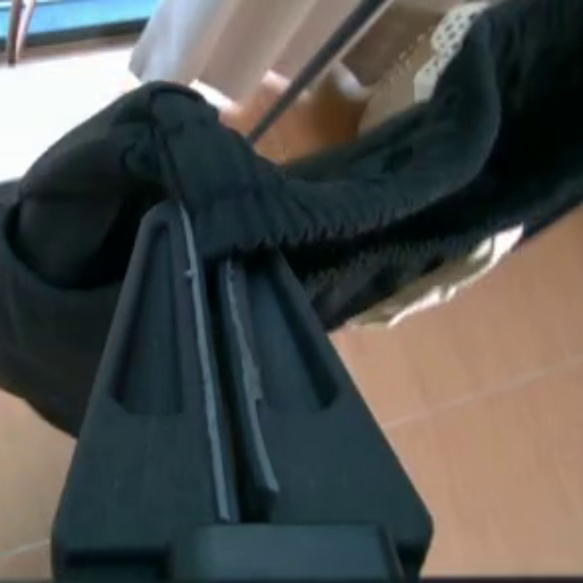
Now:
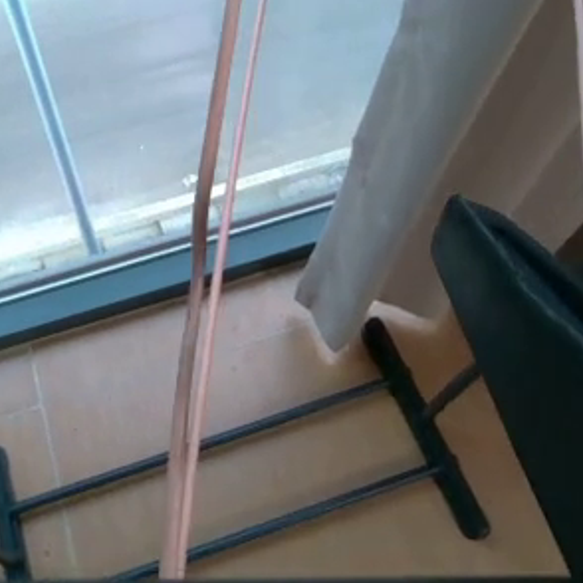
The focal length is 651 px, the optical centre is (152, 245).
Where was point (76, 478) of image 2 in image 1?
out of view
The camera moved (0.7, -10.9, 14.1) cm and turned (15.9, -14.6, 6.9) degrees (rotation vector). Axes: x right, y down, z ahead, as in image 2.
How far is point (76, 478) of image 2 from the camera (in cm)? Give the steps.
Match in image 1: out of view, so can't triangulate
Estimated depth ≈ 116.0 cm
